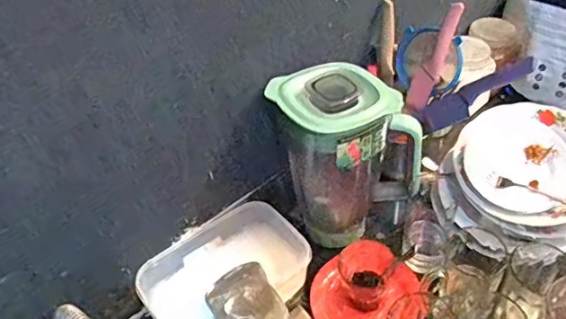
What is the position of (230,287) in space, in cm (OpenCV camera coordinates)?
(-5.8, 15.1, 62.8)

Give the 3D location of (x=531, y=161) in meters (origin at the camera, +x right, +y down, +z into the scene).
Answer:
(0.360, 0.003, 0.709)

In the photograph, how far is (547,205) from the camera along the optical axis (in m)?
0.666

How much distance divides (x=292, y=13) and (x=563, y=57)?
1.829 feet

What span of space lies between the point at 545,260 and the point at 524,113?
0.756 feet

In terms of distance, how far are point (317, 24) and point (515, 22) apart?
0.468m

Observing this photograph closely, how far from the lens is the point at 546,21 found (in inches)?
35.26

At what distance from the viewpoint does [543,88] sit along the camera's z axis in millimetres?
943

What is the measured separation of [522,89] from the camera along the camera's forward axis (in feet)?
3.158

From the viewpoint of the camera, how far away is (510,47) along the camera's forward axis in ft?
3.089

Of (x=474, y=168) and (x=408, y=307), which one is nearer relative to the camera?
(x=408, y=307)

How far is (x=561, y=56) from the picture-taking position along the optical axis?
894 mm

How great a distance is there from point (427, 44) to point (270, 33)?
0.983 ft

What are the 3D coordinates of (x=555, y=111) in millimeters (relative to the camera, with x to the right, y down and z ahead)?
(414, -72, 737)

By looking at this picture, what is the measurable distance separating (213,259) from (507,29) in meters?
0.681

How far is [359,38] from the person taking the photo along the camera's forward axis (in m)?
0.762

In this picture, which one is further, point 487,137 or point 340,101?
point 487,137

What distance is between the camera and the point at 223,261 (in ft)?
2.367

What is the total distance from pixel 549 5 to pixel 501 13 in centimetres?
12.6

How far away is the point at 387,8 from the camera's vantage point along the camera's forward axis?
0.756 meters
